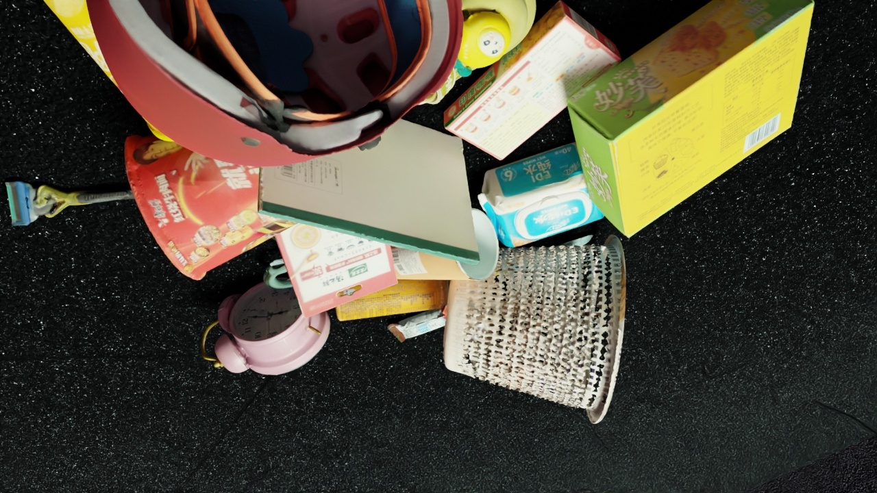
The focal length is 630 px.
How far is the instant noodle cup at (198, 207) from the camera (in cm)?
56.1
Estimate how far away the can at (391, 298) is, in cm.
81.0
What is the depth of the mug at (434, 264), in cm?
71.3
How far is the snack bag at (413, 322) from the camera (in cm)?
91.7
